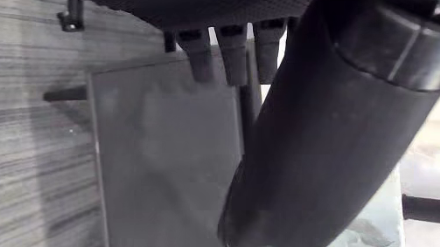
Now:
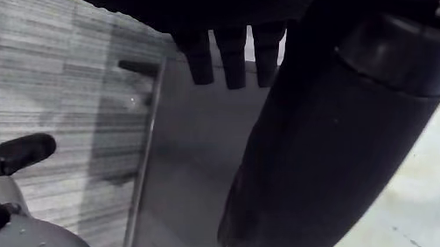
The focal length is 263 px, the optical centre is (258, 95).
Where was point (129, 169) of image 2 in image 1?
[90, 204]
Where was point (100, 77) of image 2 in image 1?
[26, 116]
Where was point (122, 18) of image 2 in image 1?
[34, 48]
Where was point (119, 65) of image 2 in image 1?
[44, 98]
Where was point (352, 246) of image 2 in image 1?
hidden
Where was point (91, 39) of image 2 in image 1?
[3, 79]
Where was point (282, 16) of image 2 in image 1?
on the gripper
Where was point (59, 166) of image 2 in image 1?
[7, 223]
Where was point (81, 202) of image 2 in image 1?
out of view
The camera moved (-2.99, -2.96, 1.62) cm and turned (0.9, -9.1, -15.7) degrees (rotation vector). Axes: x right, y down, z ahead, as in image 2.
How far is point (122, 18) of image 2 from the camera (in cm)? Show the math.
In image 1: (34, 48)
Lens distortion: small
With the camera's turn undone = (34, 48) rotated by (-0.9, 9.1, 15.7) degrees = (116, 10)
Disparity in y = 10 - 18 = -8 px, too small to triangulate
Estimated depth: about 71.7 cm
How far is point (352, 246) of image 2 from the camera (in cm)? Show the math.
In image 1: hidden, so can't triangulate
Estimated depth: about 29.3 cm
